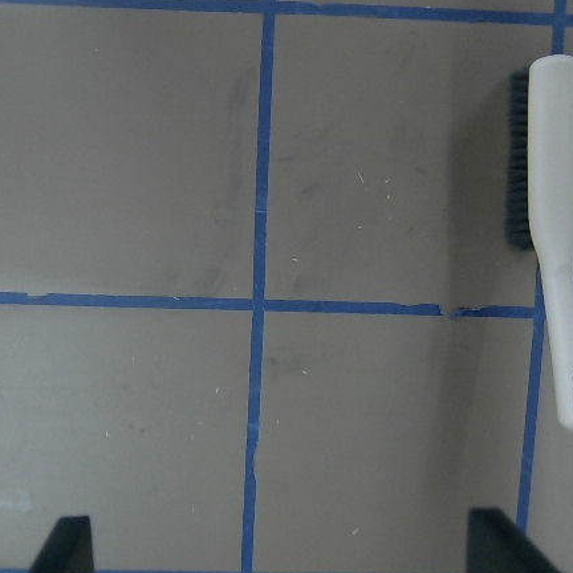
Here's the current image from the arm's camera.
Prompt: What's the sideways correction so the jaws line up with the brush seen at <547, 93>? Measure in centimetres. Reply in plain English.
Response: Laterally, the brush seen at <547, 93> lies away from the gripper tips by 21.6 centimetres right.

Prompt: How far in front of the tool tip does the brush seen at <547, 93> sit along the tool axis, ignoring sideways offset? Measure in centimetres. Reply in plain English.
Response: Looking down the gripper's axis, the fingertips are behind the brush seen at <547, 93> by 30.8 centimetres.

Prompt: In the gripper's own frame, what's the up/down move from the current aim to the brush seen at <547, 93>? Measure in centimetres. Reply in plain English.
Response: According to the wrist camera, the brush seen at <547, 93> sits relative to the claw's center line at 18.0 centimetres up.

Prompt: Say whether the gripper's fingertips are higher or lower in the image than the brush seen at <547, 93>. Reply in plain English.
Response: In the image, the gripper's fingertips appear lower than the brush seen at <547, 93>.

